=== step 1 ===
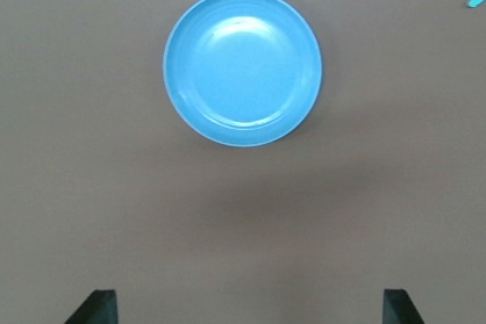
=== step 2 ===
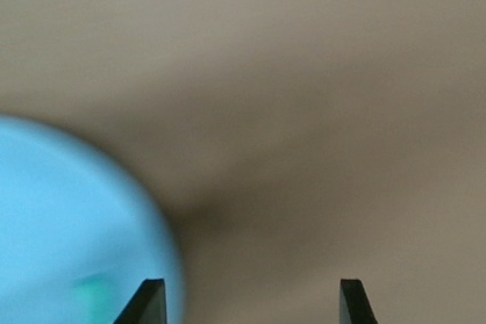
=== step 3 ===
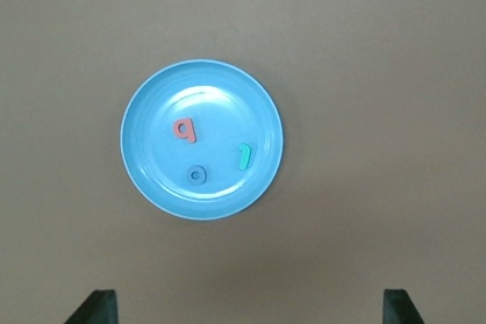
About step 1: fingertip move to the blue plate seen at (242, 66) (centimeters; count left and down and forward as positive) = (+3.9, -10.6, +42.8)
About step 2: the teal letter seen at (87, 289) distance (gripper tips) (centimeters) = 13.4
